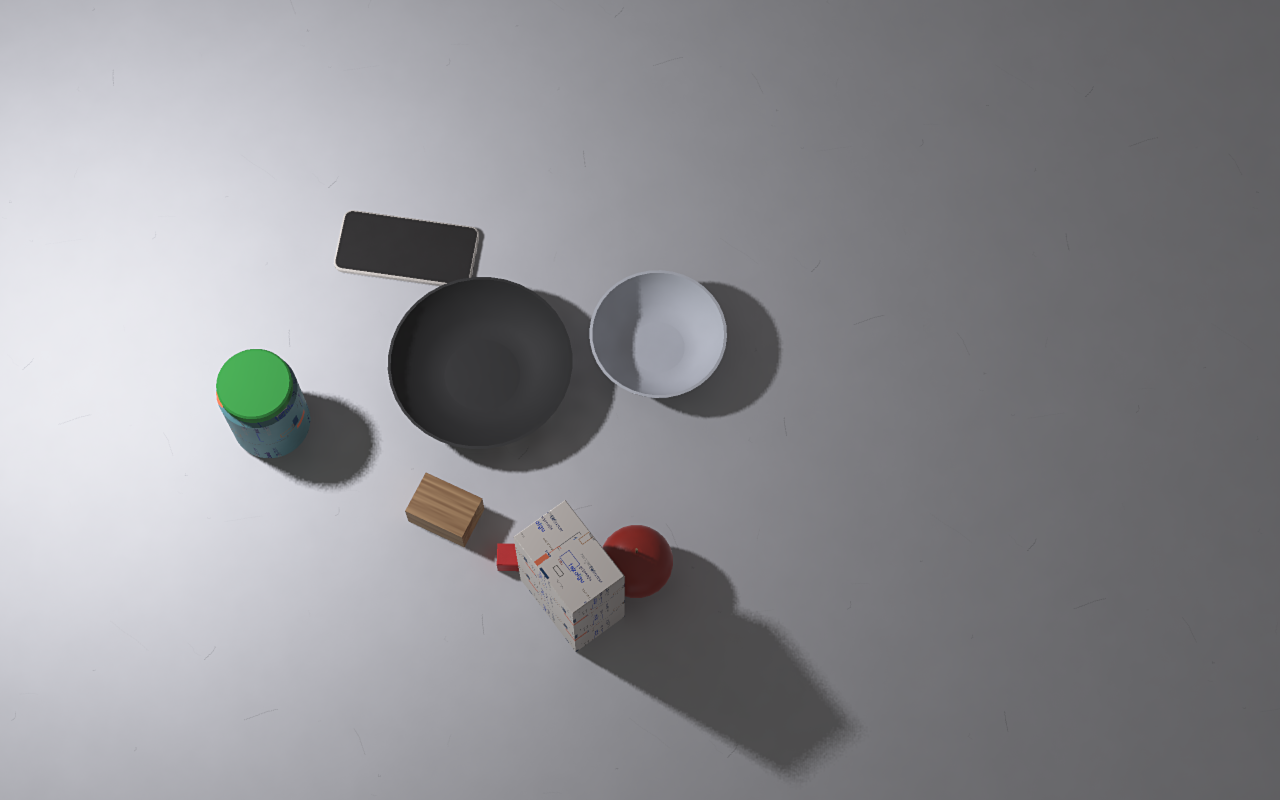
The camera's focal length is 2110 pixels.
What's the range from the camera to the block at (506, 557)? Roughly is fine.

2.1 m.

How far apart, point to point, are the point at (1053, 71) and the jar at (262, 403)? Roughly is fine.

1.0 m.

I'd like the distance from the camera to the bowl at (480, 362). Roughly is fine.

2.2 m.

Along the viewing direction, how far away is the jar at (262, 403)? Roughly is fine.

2.1 m.

What's the as-the-crow-flies distance from the block at (506, 557) to the phone at (405, 248)? Roughly is fine.

0.4 m.

